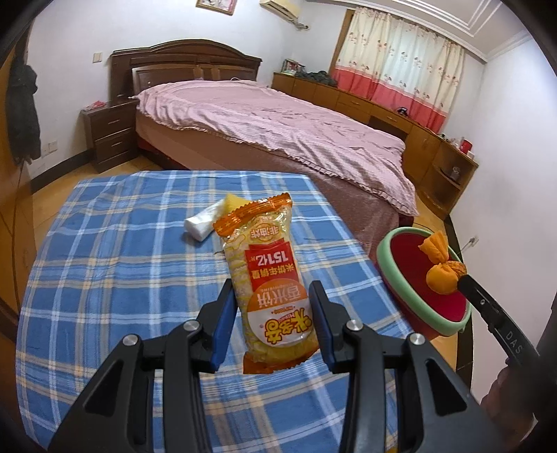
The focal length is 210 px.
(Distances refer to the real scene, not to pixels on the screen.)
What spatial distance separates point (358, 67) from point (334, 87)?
51.9cm

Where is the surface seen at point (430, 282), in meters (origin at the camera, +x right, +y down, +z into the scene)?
(0.142, 0.048, 0.156)

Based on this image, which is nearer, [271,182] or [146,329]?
[146,329]

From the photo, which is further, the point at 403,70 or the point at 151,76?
the point at 403,70

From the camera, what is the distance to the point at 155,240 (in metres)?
0.27

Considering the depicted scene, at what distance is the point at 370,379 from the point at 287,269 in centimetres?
7.0

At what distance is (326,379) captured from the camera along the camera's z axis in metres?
0.18

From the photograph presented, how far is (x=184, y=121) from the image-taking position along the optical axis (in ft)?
3.45

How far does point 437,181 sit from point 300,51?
119.60 inches

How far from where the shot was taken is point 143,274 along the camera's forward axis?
229mm

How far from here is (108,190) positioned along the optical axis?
0.31 m

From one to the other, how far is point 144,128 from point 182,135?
493 millimetres

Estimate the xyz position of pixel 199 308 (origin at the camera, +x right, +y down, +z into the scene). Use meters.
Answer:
(-0.086, 0.088, 0.220)

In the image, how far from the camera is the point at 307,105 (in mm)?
1928

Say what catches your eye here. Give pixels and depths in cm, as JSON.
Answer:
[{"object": "orange-and-yellow rice cracker packet", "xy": [269, 278], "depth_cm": 10.6}, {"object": "orange bag", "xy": [441, 275], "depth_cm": 15.0}, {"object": "dark nightstand", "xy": [111, 135], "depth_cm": 115.5}, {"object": "blue plaid table", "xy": [122, 261], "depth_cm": 23.1}]

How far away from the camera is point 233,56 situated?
1.97 metres

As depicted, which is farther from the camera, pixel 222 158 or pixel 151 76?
pixel 151 76

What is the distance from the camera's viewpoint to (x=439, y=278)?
5.94 inches
